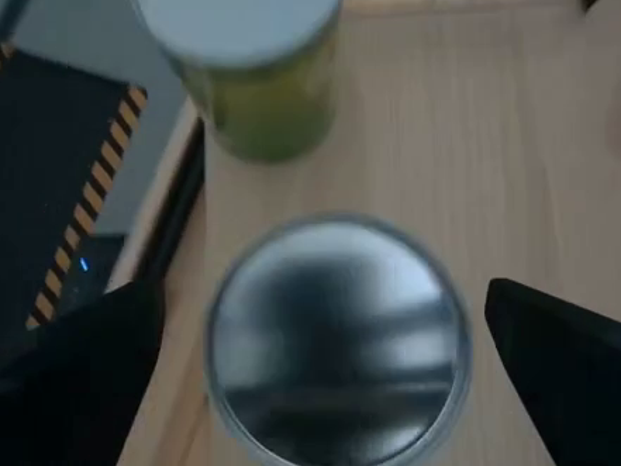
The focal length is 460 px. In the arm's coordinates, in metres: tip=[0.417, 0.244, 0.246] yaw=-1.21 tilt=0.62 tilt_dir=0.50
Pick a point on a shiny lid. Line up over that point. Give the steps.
Shiny lid: at (338, 344)
Where the gripper would land: (338, 303)
Offset right in the picture ≈ 0.001 m
Offset up in the picture ≈ -0.010 m
Picture right, in the arm's axes = (cos(yaw), sin(yaw)) = (cos(-1.21), sin(-1.21)) = (0.353, -0.936)
Picture up, in the arm's axes = (-sin(yaw), cos(yaw)) = (0.936, 0.353)
Move = offset right × picture right + offset up × picture up = 0.001 × (0.353, -0.936) + (-0.010) × (0.936, 0.353) = (-0.009, -0.004) m
Goal = tip + move = (0.417, 0.244) + (-0.009, -0.004) = (0.408, 0.240) m
Distance to move = √((-0.009)² + (-0.004)²) = 0.010 m
Already lined up (within 0.02 m)? 0.010 < 0.02, so yes
